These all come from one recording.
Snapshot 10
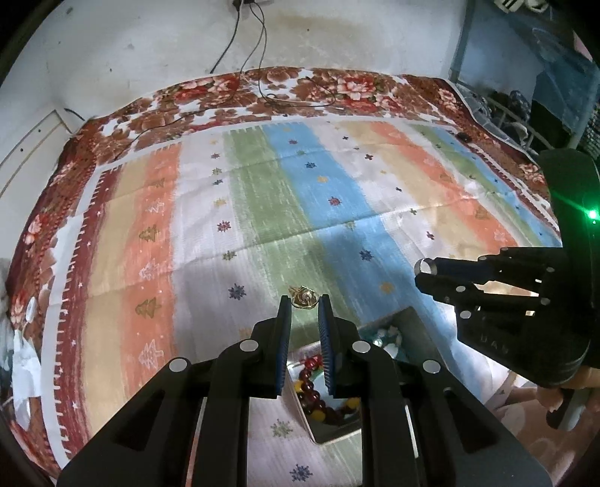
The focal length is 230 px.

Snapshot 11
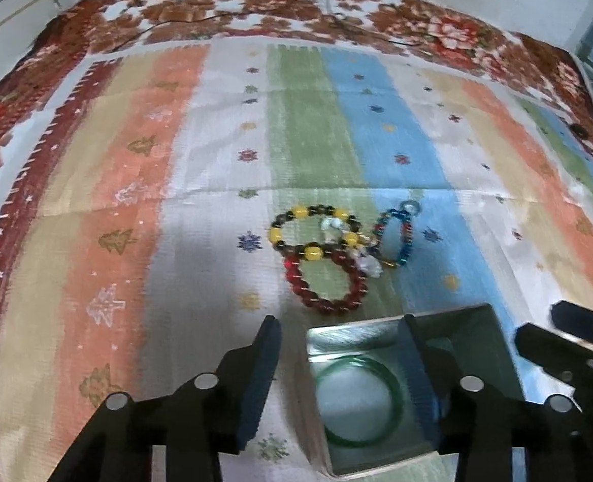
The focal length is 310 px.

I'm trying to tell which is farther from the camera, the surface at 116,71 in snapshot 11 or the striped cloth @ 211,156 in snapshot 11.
the surface at 116,71 in snapshot 11
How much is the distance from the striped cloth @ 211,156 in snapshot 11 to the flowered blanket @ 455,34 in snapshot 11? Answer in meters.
0.844 meters
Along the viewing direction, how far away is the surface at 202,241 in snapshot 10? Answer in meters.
0.326 meters
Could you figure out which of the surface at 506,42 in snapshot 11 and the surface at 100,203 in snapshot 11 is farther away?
the surface at 506,42 in snapshot 11
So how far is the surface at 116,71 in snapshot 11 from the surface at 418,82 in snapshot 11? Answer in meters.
0.586 meters
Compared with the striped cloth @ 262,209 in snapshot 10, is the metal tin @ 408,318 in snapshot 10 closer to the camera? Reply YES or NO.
YES
